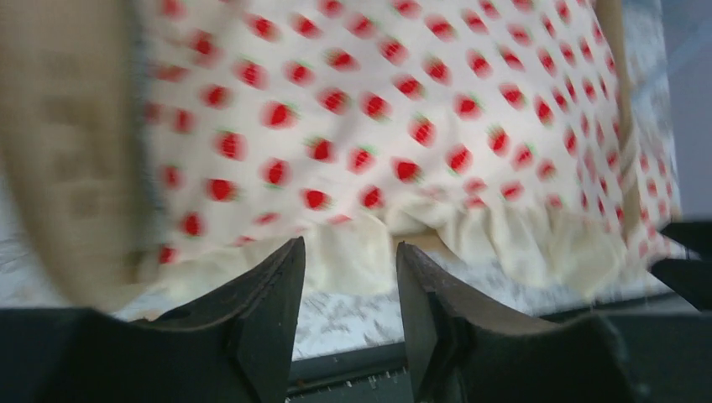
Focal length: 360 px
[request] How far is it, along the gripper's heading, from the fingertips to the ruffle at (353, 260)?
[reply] 6.3cm
